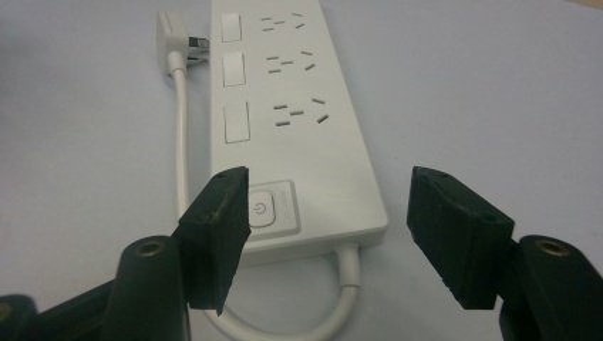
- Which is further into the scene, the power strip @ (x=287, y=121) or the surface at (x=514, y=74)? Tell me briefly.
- The farther one is the surface at (x=514, y=74).
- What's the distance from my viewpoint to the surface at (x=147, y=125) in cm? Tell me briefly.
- Maybe 21.5 centimetres.
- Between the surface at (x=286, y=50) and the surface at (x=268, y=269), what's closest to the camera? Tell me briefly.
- I'd say the surface at (x=268, y=269).
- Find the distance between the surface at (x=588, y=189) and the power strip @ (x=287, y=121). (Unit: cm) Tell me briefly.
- Around 17.9 centimetres.
